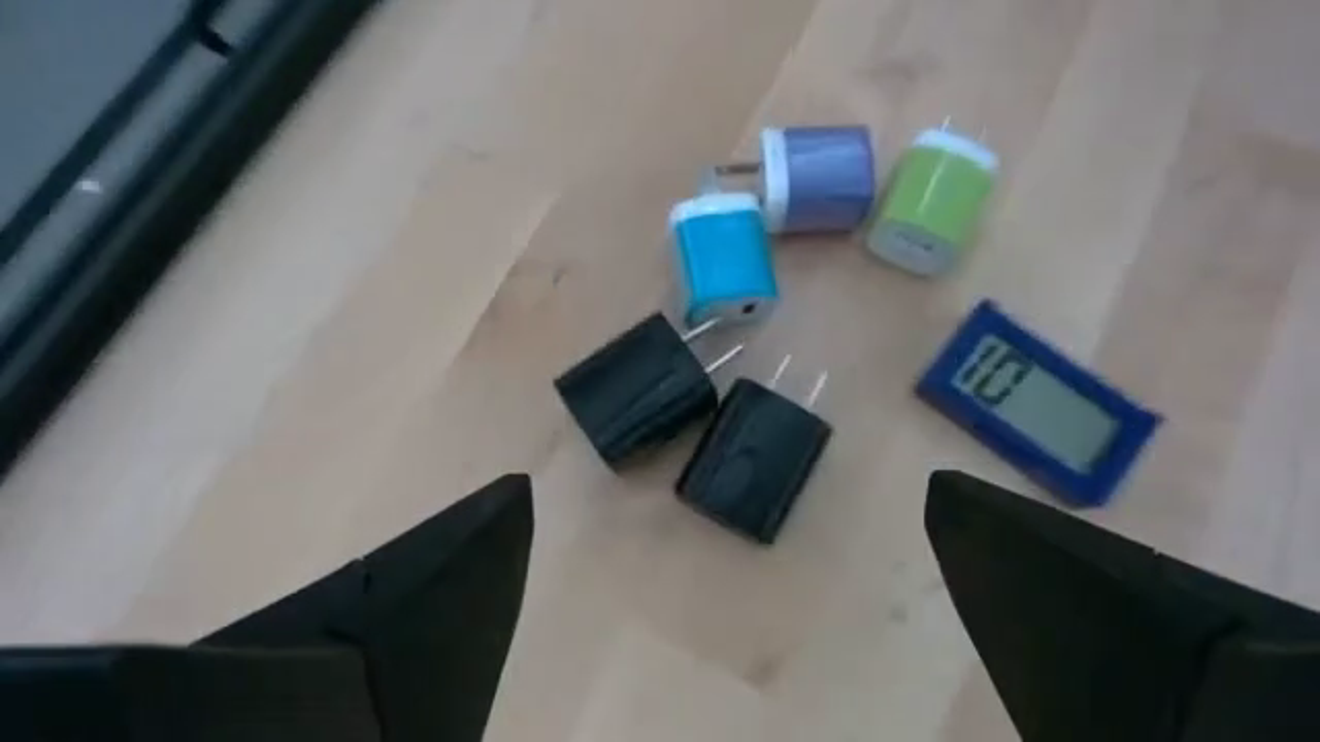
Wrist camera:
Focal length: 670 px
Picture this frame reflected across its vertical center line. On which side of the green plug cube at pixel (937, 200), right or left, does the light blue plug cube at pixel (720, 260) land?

Right

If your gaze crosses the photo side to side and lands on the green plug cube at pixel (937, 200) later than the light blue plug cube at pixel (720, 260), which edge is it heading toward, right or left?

Right

